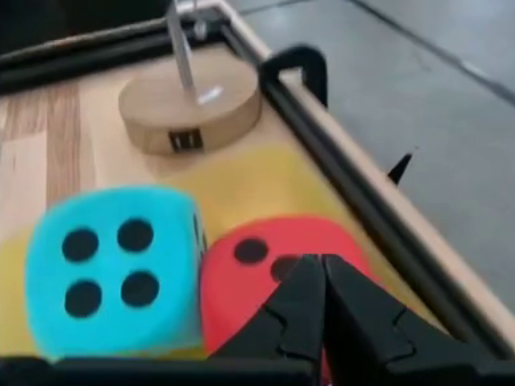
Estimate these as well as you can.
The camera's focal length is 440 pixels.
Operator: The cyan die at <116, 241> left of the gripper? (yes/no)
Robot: Yes.
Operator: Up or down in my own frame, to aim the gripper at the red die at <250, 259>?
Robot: Down.
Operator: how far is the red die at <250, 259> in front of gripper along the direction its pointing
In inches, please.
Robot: About 3.3in.
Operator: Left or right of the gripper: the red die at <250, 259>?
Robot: Left.
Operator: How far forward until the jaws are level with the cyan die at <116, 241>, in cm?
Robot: About 8.8cm.
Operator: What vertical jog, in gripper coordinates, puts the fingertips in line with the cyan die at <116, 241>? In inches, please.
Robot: Down by 1.4in.
